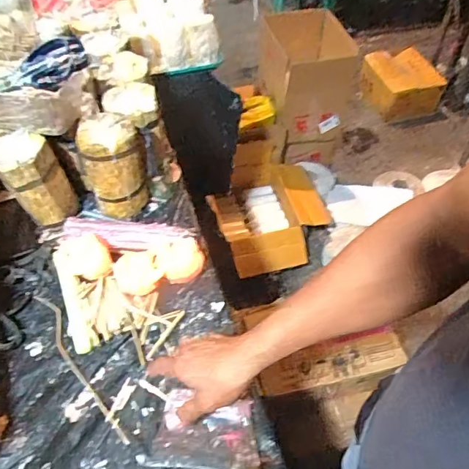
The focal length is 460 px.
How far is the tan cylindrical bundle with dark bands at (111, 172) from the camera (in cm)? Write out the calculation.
Edges: (100, 113), (129, 219)
Physical size ≈ 18.7 cm
Apparent size = √((129 − 100)² + (219 − 113)²) = 110 px
Depth = focal length × physical size ÷ apparent size = 460 × 18.7 ÷ 110 = 78.2 cm
